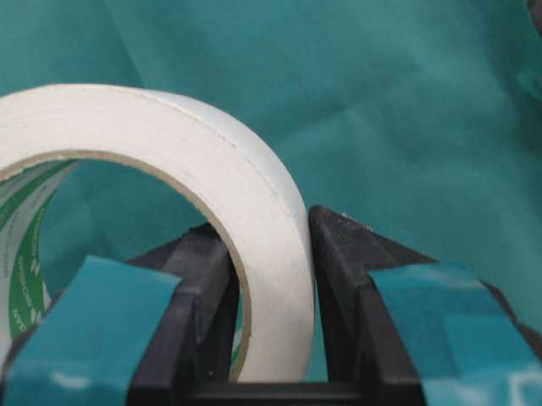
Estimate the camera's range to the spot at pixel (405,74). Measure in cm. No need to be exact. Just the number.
25
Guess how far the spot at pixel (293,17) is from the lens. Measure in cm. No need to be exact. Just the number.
26
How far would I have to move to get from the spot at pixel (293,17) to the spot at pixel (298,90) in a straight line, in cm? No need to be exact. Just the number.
4
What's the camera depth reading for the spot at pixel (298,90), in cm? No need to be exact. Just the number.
26
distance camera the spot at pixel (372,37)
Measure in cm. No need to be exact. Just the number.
25
